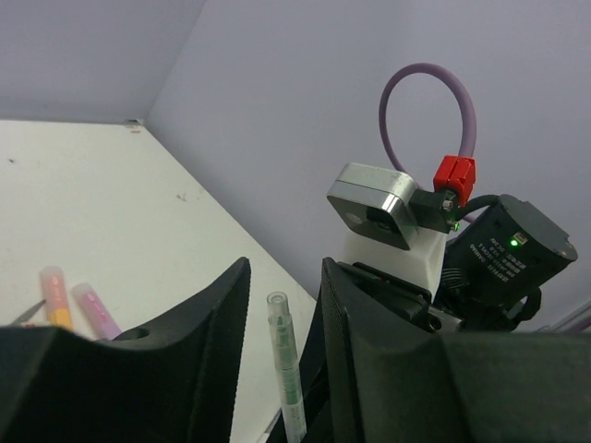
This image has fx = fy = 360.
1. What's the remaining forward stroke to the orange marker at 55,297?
15.5 centimetres
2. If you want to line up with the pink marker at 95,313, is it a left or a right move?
left
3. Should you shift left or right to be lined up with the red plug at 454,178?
right
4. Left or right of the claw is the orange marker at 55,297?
left
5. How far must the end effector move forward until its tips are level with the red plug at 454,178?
4.7 centimetres
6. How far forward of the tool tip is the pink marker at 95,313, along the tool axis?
14.8 centimetres
